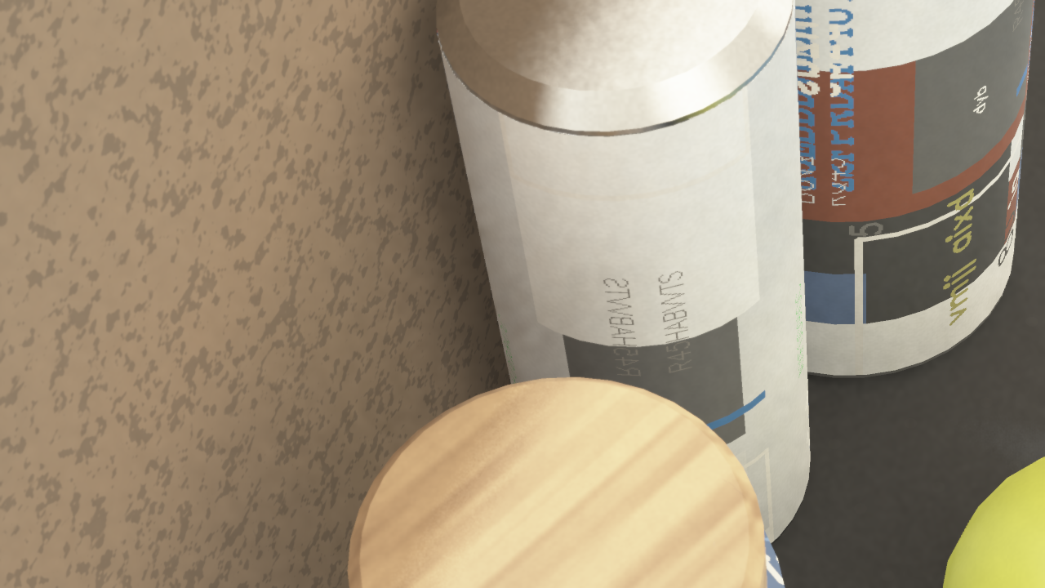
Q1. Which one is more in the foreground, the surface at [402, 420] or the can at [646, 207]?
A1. can at [646, 207]

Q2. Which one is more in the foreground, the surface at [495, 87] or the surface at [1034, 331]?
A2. surface at [495, 87]

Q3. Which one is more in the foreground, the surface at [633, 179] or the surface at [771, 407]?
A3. surface at [633, 179]

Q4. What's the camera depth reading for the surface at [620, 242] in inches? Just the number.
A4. 13.4

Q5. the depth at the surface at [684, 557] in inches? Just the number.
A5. 12.0

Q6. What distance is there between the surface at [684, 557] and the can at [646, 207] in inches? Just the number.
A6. 2.2

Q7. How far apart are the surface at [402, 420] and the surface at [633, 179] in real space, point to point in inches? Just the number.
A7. 3.3

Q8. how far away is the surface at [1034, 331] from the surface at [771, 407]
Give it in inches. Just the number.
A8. 3.3

